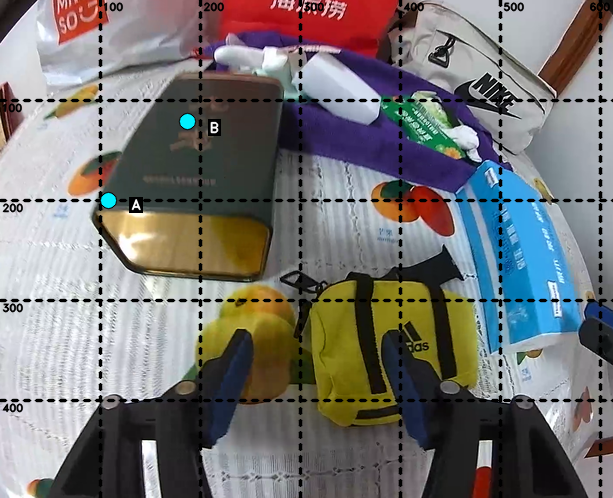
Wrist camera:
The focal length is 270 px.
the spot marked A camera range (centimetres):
8.5
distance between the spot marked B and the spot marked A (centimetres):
5.5
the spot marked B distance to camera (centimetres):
11.2
